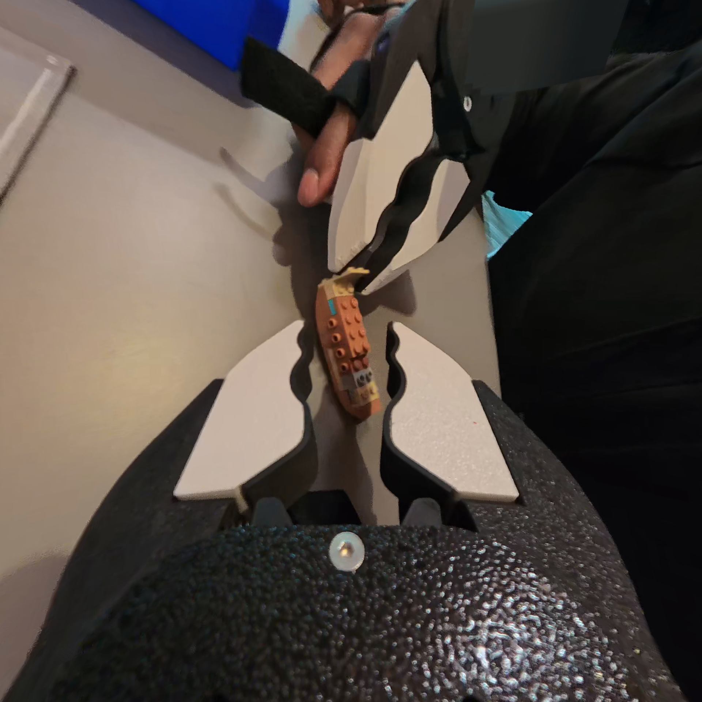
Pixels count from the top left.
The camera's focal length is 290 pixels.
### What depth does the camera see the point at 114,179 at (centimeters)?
13.4 centimeters.

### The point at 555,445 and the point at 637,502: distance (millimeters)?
52 millimeters.

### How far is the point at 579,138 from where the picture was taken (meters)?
0.285 meters.

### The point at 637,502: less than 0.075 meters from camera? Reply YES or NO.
NO.

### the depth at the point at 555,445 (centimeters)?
22.5 centimeters.

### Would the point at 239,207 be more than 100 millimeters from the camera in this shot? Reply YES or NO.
YES.

